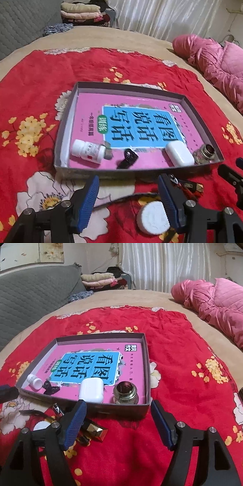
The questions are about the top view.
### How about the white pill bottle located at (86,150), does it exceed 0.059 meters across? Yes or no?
no

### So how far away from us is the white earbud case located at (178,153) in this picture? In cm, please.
22.4 centimeters

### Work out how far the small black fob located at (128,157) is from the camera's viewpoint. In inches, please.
7.7 inches

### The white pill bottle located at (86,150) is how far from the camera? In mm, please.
182 millimeters

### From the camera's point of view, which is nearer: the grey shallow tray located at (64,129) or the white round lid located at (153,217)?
the white round lid

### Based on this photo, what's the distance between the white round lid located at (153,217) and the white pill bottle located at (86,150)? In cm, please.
13.0 centimeters

